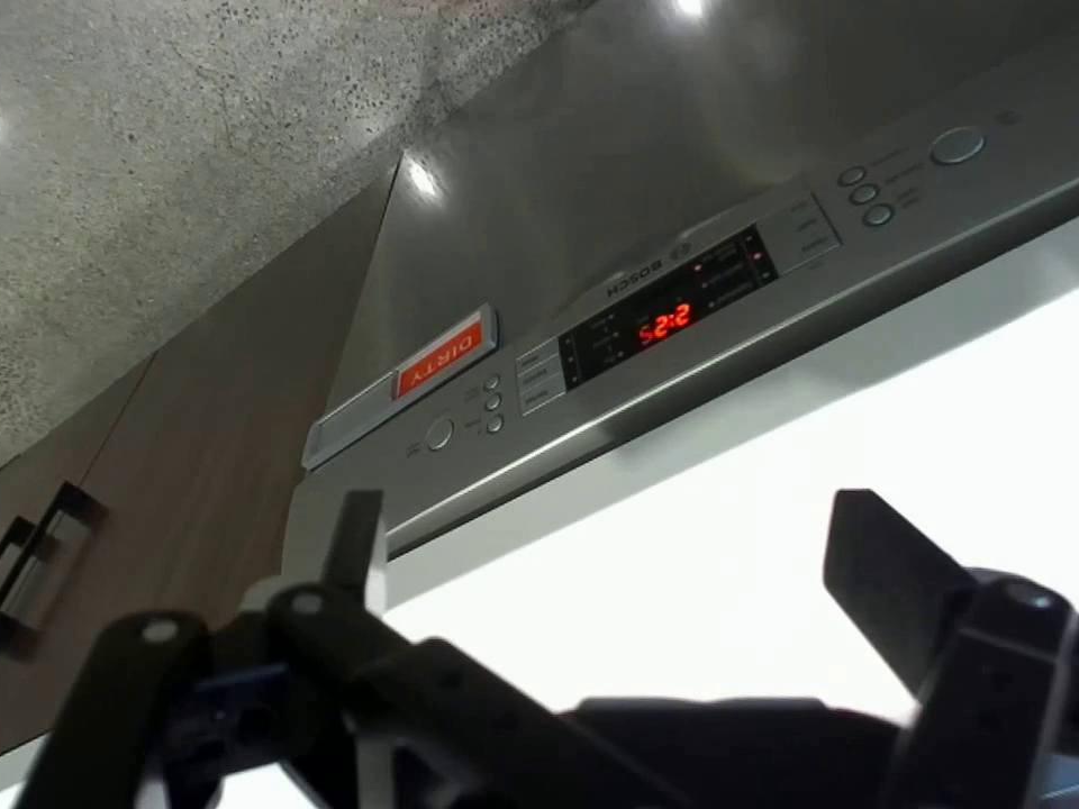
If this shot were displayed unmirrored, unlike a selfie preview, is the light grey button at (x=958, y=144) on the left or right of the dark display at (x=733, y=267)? right
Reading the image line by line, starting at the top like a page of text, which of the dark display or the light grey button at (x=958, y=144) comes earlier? the light grey button
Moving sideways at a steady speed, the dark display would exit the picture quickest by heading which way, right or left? right
